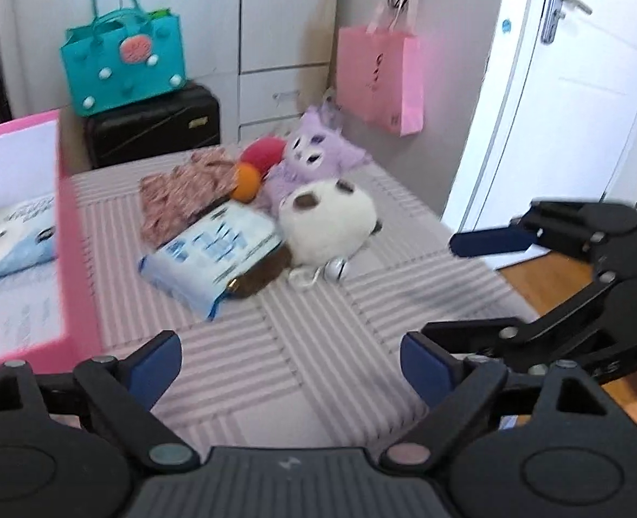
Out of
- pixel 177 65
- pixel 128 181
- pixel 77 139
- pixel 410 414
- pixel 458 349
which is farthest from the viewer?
pixel 77 139

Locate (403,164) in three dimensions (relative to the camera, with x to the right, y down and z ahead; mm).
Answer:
(252, -277, 1156)

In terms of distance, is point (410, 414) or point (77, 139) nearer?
point (410, 414)

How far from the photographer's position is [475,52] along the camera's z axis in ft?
2.618

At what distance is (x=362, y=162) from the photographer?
361mm

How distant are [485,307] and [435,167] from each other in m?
0.770

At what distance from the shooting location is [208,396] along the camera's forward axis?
0.831ft

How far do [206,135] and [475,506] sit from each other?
1.076 metres

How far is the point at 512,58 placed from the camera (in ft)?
2.578

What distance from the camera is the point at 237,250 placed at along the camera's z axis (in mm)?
345

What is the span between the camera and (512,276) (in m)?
1.382

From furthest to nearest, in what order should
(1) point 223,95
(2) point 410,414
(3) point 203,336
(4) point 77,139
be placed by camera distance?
(1) point 223,95 > (4) point 77,139 > (3) point 203,336 > (2) point 410,414

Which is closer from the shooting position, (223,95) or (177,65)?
(177,65)

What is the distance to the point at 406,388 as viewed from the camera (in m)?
0.277

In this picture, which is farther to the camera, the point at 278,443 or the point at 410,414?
the point at 410,414

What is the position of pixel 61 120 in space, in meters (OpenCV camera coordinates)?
(-0.721, -0.390, 0.927)

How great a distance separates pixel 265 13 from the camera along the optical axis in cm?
107.3

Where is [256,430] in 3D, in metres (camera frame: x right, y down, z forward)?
(-0.038, 0.110, 0.241)

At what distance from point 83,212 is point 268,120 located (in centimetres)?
106.8

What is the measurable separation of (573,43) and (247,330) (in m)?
1.097

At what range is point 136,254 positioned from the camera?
1.125 ft

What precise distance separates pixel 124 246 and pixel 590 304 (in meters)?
0.362

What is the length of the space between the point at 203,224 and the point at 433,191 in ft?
2.765
